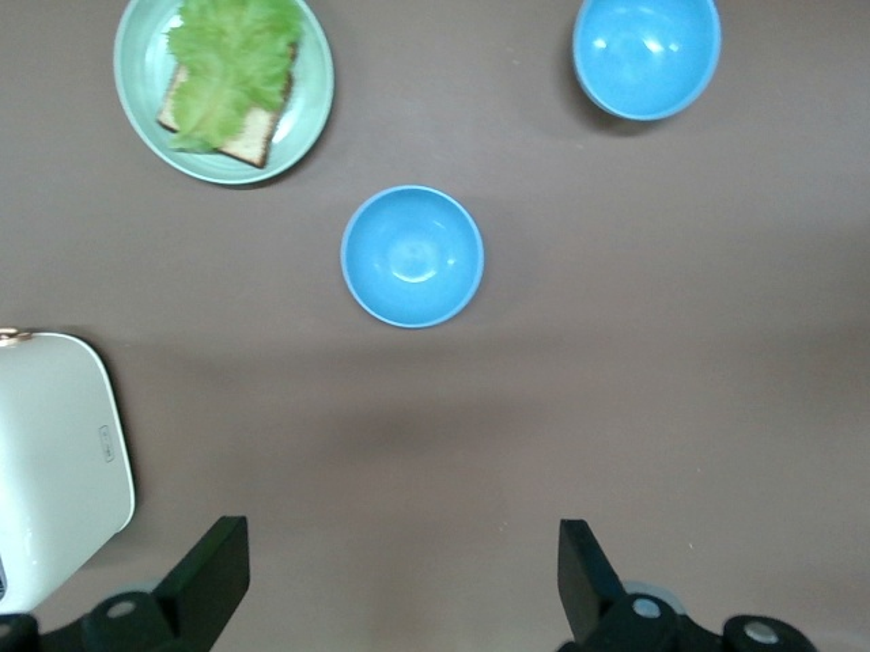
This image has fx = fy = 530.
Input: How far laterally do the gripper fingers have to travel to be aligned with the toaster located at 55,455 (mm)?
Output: 324 millimeters to the left
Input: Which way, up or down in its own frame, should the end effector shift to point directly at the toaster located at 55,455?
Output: down
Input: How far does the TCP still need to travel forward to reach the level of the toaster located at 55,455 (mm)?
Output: 283 millimeters
